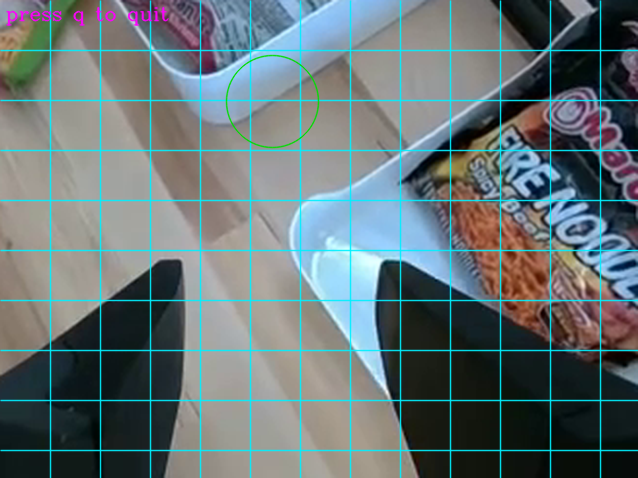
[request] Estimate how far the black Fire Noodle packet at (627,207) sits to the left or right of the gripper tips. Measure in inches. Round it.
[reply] Right 6in
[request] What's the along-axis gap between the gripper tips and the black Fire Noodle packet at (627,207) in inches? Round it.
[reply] 6in
